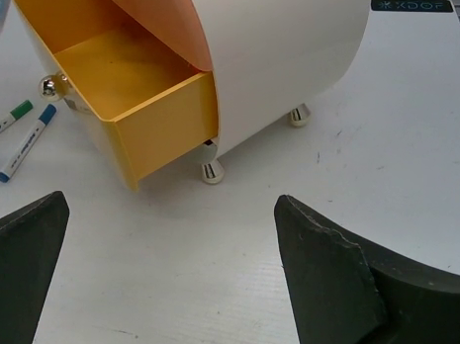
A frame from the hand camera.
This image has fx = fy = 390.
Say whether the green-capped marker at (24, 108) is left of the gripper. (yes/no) yes
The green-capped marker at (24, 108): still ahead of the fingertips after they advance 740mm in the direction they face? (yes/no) no
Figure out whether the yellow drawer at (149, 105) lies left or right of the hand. Left, no doubt.
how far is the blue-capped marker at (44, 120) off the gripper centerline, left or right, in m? Estimate: 0.181m left.
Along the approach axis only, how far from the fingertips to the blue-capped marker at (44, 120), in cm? Approximately 27.6cm.
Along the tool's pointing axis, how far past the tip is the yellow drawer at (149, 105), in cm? 10.9cm ahead.
